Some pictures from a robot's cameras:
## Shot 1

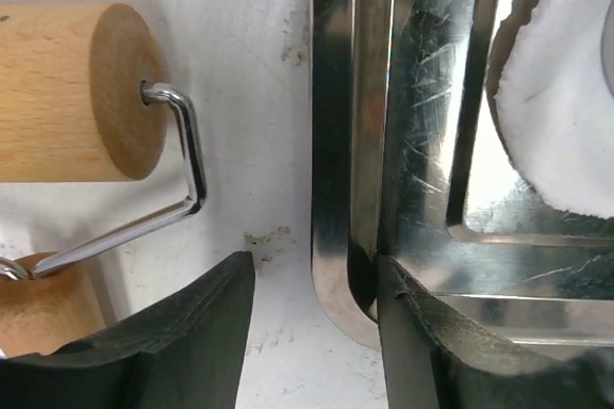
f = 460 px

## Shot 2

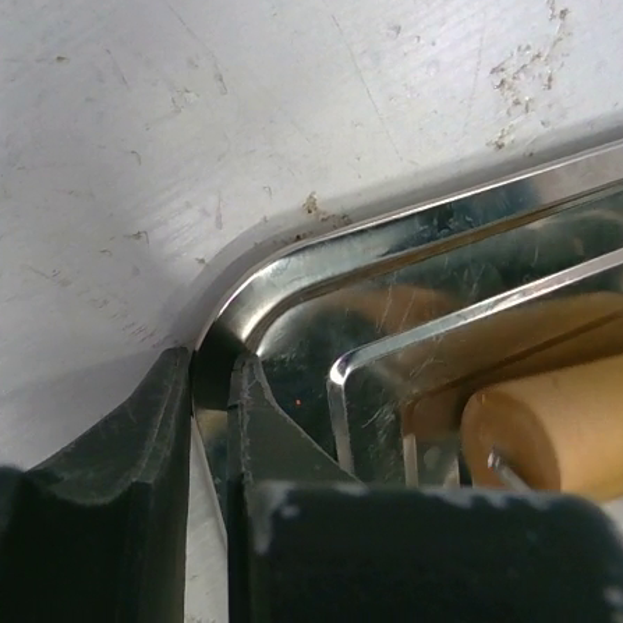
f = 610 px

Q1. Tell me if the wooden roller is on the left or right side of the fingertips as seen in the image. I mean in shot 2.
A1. right

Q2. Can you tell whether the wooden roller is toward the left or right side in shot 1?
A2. left

